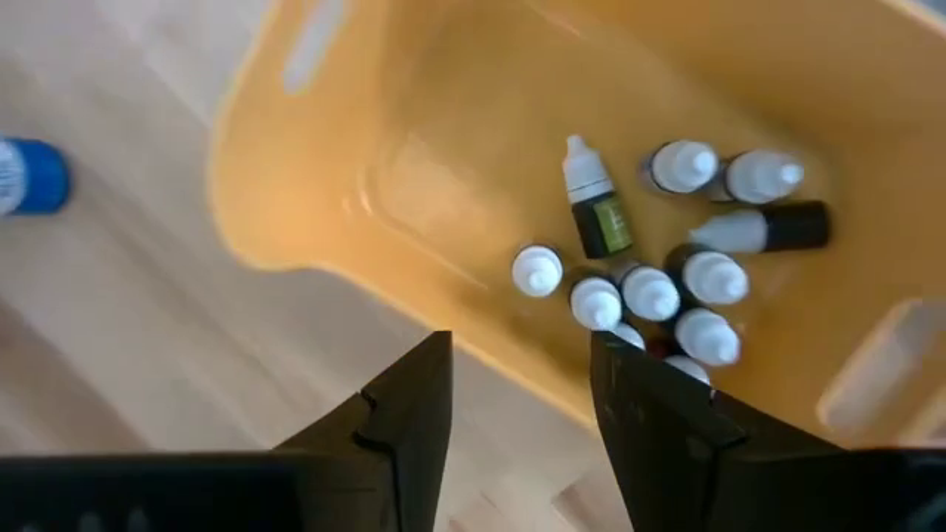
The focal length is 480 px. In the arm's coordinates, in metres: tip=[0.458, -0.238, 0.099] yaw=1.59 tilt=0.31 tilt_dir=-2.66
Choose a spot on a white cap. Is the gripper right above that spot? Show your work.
White cap: at (707, 339)
Going straight down, the gripper lands at: (535, 301)
Error right in the image ≈ 0.059 m
Error up in the image ≈ -0.011 m
Image right, in the arm's axes = (cos(yaw), sin(yaw)) = (cos(1.59), sin(1.59)) = (-0.019, 1.000)
Image up, in the arm's axes = (-sin(yaw), cos(yaw)) = (-1.000, -0.019)
Move = error right · image right + error up · image up = 0.059 · (-0.019, 1.000) + (-0.011) · (-1.000, -0.019) = (0.010, 0.059) m
Target = tip + move = (0.458, -0.238) + (0.010, 0.059) = (0.468, -0.179) m
Distance to move = √(0.010² + 0.059²) = 0.060 m
Lined up (within 0.02 m)? 0.060 ≥ 0.02, so no
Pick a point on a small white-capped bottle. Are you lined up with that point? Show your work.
Small white-capped bottle: at (682, 167)
Going straight down, the gripper lands at: (535, 301)
Error right in the image ≈ 0.047 m
Error up in the image ≈ 0.047 m
Image right, in the arm's axes = (cos(yaw), sin(yaw)) = (cos(1.59), sin(1.59)) = (-0.019, 1.000)
Image up, in the arm's axes = (-sin(yaw), cos(yaw)) = (-1.000, -0.019)
Move = error right · image right + error up · image up = 0.047 · (-0.019, 1.000) + 0.047 · (-1.000, -0.019) = (-0.048, 0.046) m
Target = tip + move = (0.458, -0.238) + (-0.048, 0.046) = (0.410, -0.192) m
Distance to move = √((-0.048)² + 0.046²) = 0.066 m
Lined up (within 0.02 m)? 0.066 ≥ 0.02, so no
